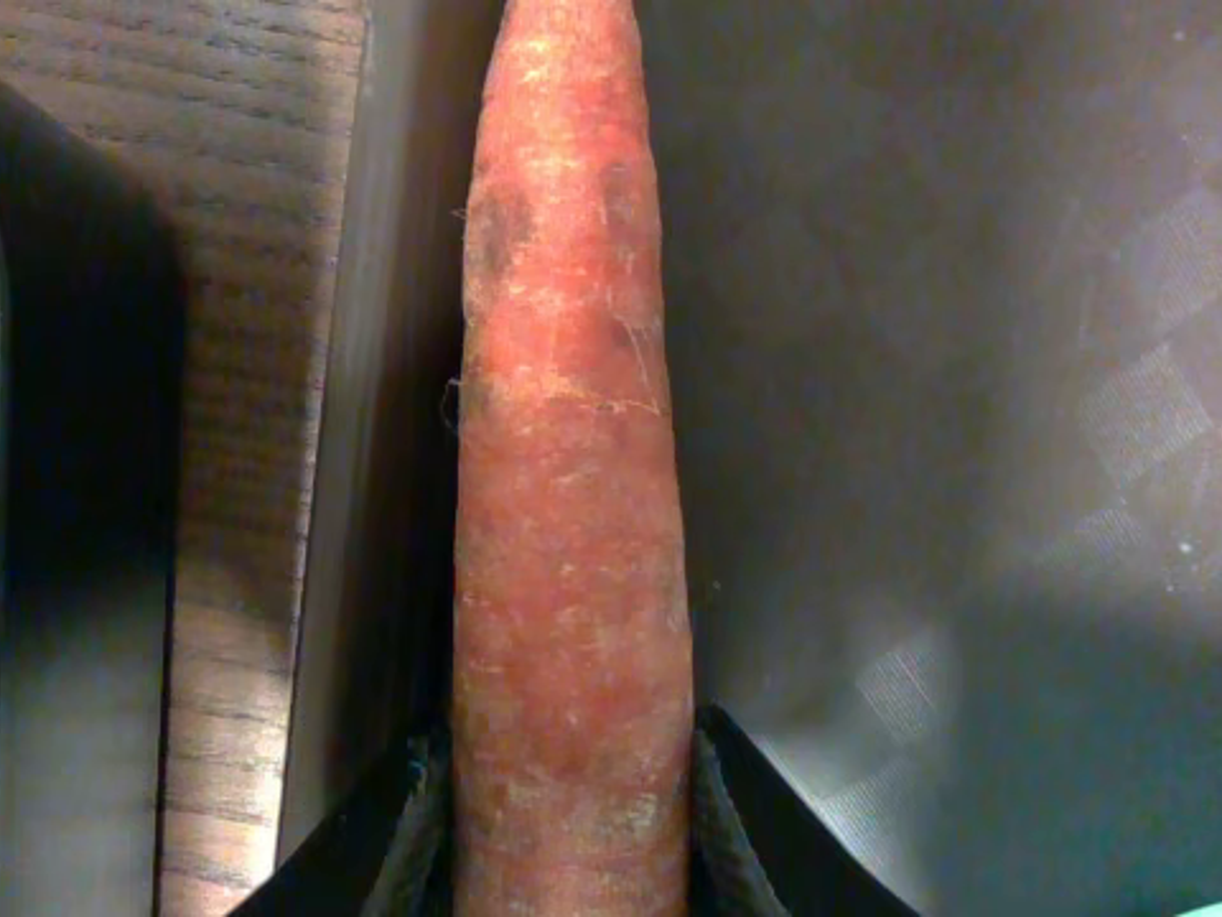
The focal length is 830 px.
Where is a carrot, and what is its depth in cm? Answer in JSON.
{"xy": [568, 559], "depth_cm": 7.7}
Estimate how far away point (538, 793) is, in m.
0.076
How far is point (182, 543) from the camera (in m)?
0.100
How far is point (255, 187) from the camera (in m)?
0.092
